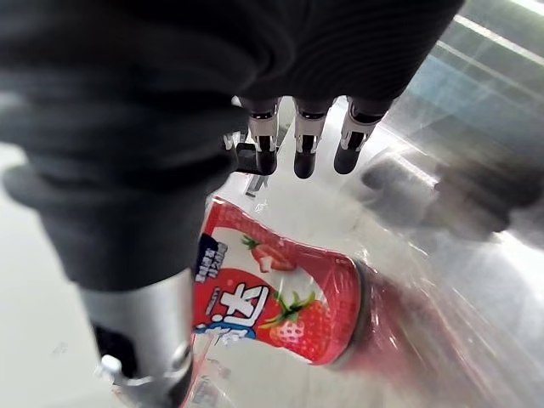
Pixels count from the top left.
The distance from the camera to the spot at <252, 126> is 0.15 m.
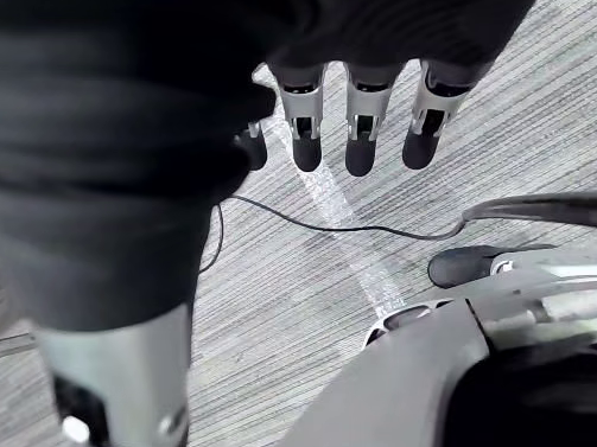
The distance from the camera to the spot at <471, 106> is 0.57 m.
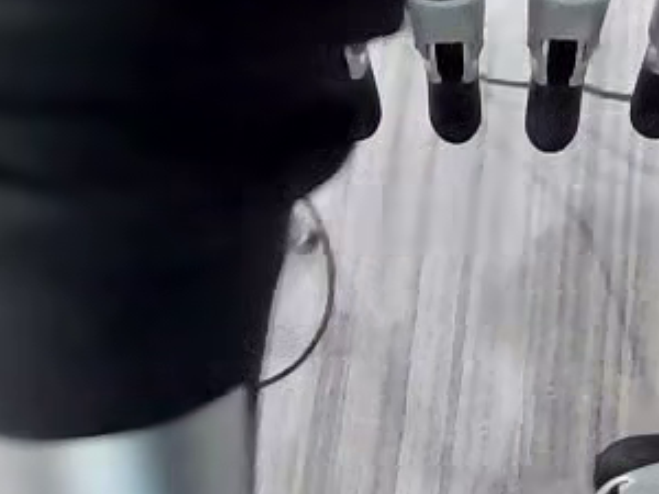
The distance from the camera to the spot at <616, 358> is 0.54 m.
